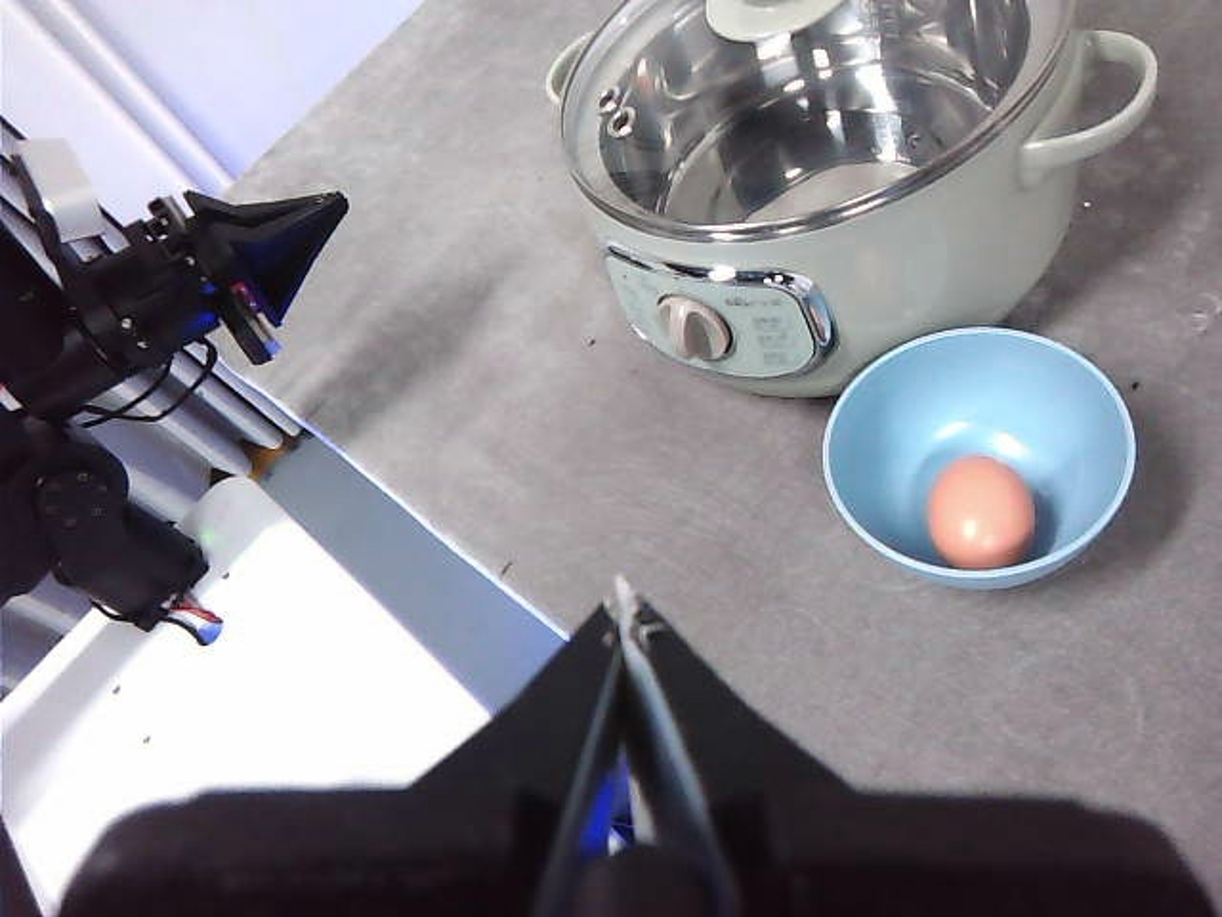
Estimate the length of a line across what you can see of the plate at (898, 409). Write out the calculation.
Physical size ≈ 11.9 cm
Edges: (837, 401), (1119, 507)
Apparent size = √((1119 − 837)² + (507 − 401)²) = 301 px
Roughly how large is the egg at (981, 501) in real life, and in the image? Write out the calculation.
Physical size ≈ 5.1 cm
Edges: (981, 455), (981, 568)
Apparent size = 568 − 455 = 113 px
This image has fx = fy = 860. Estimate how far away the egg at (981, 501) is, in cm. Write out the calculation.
Distance from the camera = focal length × physical size ÷ apparent size = 860 × 5.1 ÷ 113 = 38.8 cm
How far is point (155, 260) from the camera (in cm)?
43.2
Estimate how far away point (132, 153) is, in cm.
133.4
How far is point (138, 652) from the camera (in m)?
0.555
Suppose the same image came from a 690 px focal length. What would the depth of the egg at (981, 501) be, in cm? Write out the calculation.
Distance from the camera = focal length × physical size ÷ apparent size = 690 × 5.1 ÷ 113 = 31.1 cm
